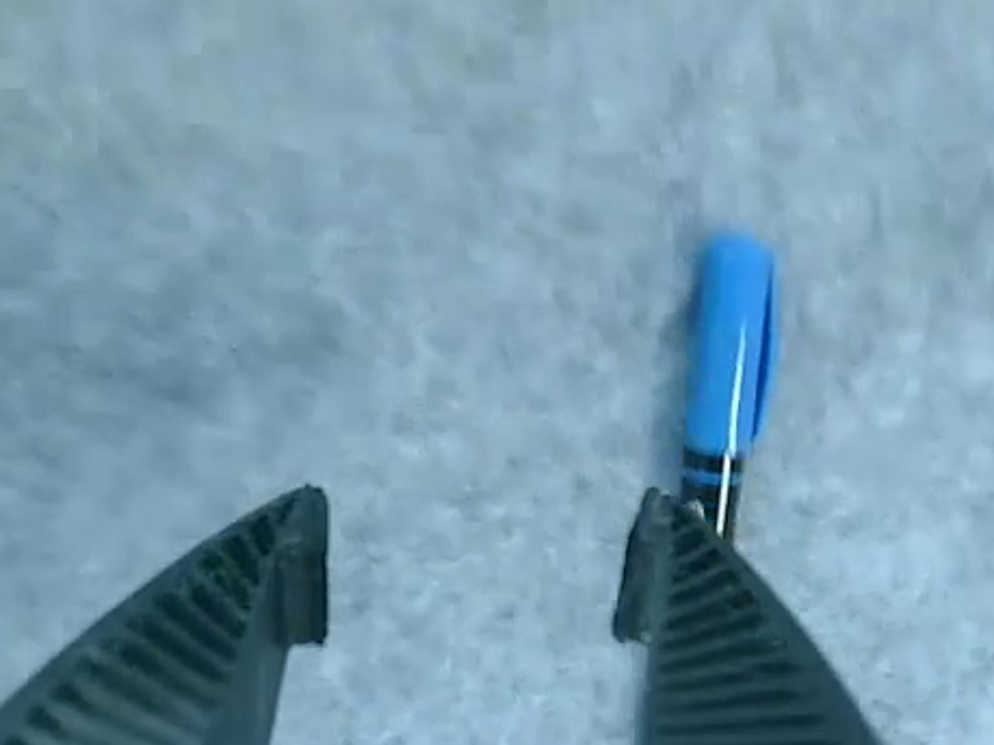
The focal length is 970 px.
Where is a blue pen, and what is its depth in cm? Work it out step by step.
Position in the image: (737, 330)
Opposite edges: (688, 381), (770, 389)
Size in pixels = sqrt((770 - 688)^2 + (389 - 381)^2) = 82 px
Real size ≈ 1.5 cm
Depth = focal length * real size / size in pixels = 970 * 1.5 / 82 = 17.7 cm
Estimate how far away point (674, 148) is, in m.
0.186
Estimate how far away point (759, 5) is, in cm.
18.6
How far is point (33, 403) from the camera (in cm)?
18.4
